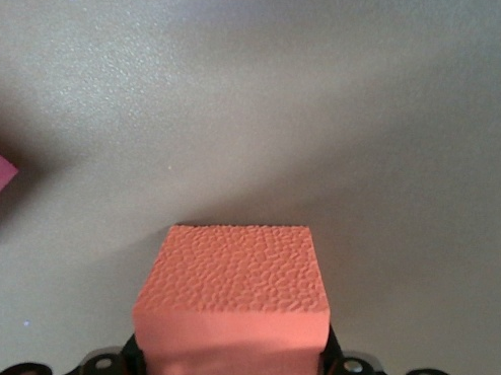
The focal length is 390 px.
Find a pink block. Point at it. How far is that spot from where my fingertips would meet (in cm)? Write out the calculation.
Where the fingertips would meet: pixel (238, 340), depth ≈ 16.4 cm
Pink block: pixel (231, 309), depth ≈ 11.7 cm
Ahead = object depth - fingertip depth = 11.7 - 16.4 = -4.7 cm
Right of the fingertips ≈ 0.1 cm
Down from the fingertips ≈ -2.7 cm
Total distance = √(ahead² + right² + down²) = √((-4.7)² + 0.1² + (-2.7)²) = 5.4 cm
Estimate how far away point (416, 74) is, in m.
0.15
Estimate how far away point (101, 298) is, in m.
0.18
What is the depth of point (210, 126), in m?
0.16
